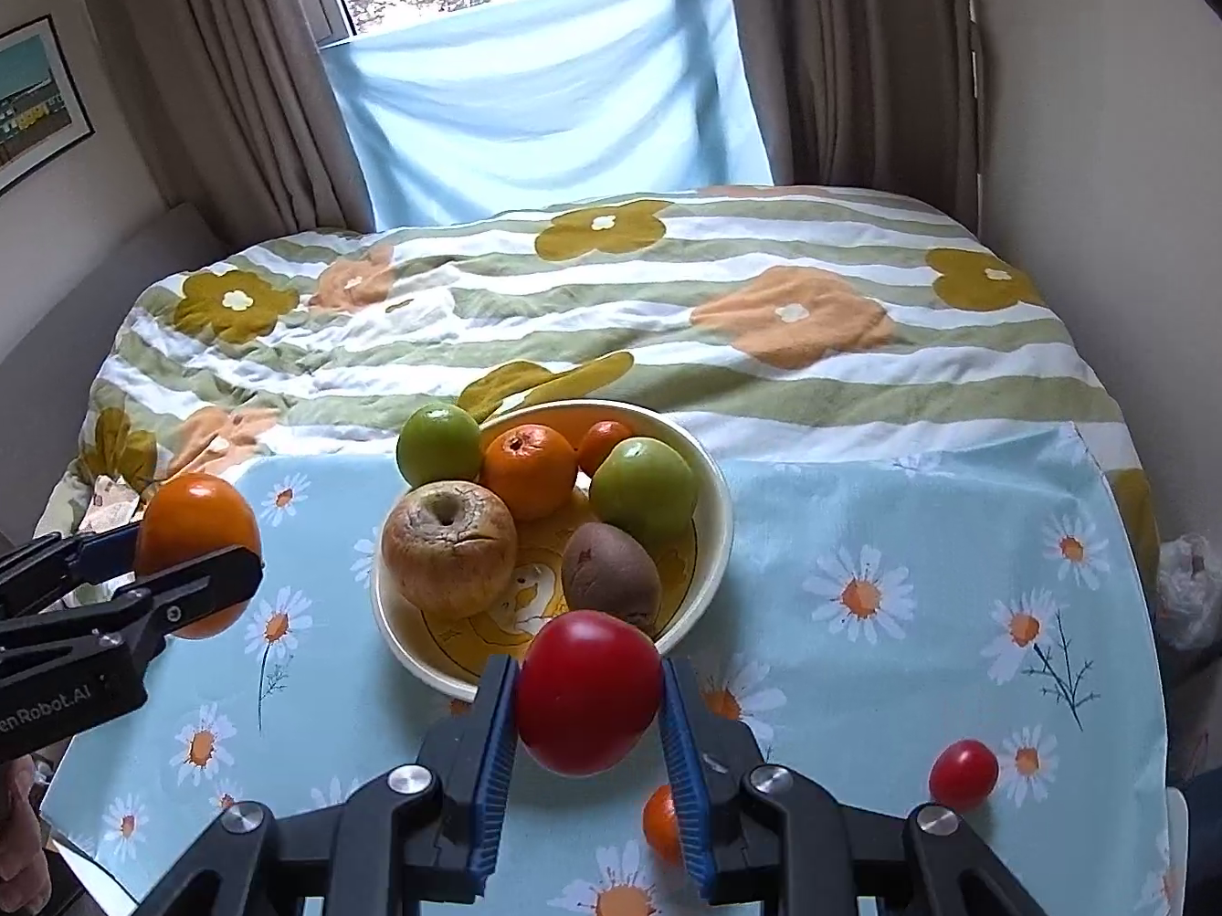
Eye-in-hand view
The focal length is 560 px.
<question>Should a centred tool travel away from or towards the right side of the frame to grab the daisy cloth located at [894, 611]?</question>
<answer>towards</answer>
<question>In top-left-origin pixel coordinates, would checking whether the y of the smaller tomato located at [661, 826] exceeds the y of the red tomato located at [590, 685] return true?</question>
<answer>yes</answer>
